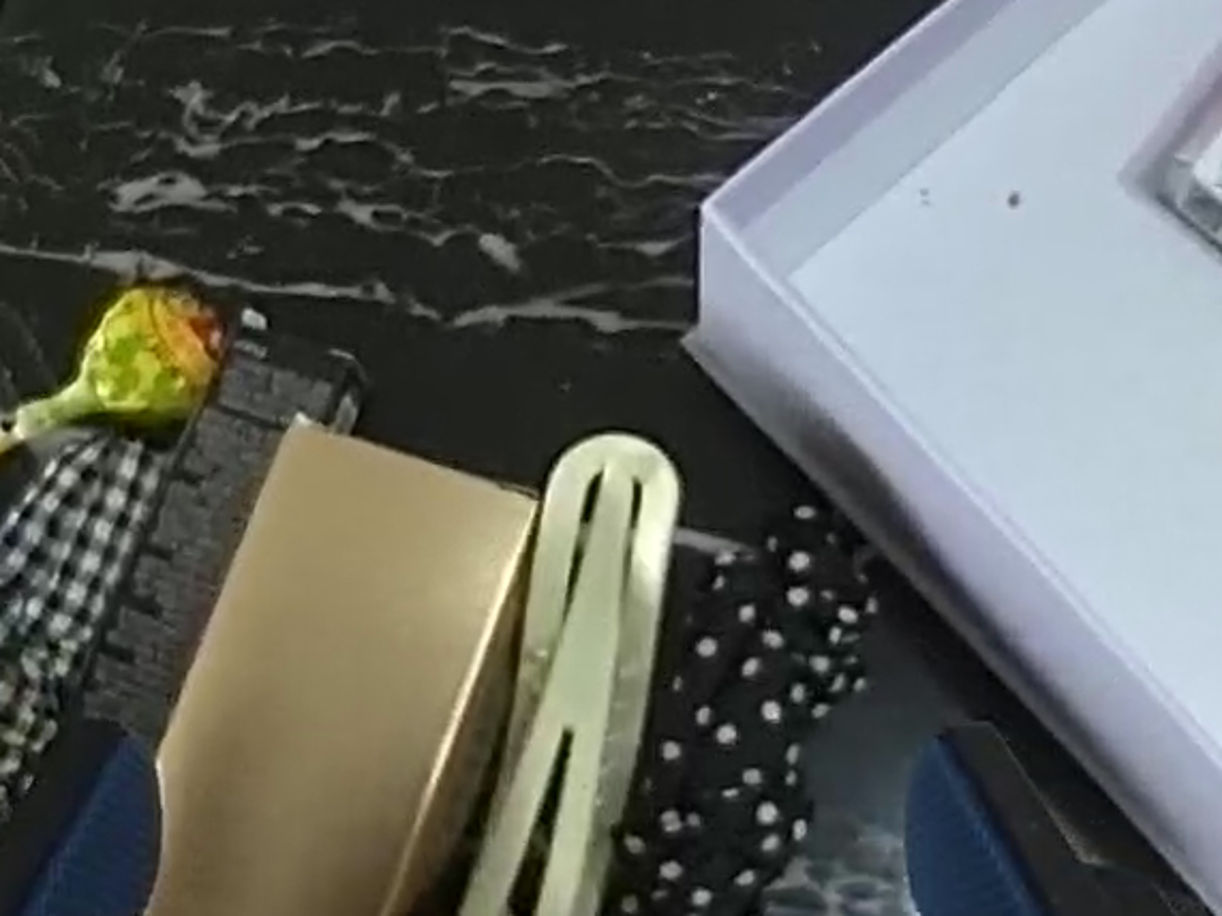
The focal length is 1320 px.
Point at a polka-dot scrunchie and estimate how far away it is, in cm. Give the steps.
Location: (732, 788)
Endpoints: (645, 763), (808, 824)
Size in the image = sqrt((808 - 645)^2 + (824 - 763)^2) = 174 px
Actual size: about 2.8 cm
Distance from the camera = focal length * actual size / size in the image = 1320 * 2.8 / 174 = 21.2 cm
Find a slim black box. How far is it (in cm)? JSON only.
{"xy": [217, 551], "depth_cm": 22.6}
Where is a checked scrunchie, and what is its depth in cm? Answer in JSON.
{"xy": [13, 640], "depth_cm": 21.8}
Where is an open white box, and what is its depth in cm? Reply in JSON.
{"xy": [1092, 469], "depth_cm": 22.9}
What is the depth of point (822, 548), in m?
0.213
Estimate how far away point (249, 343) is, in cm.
24.0
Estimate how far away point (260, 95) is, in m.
0.282
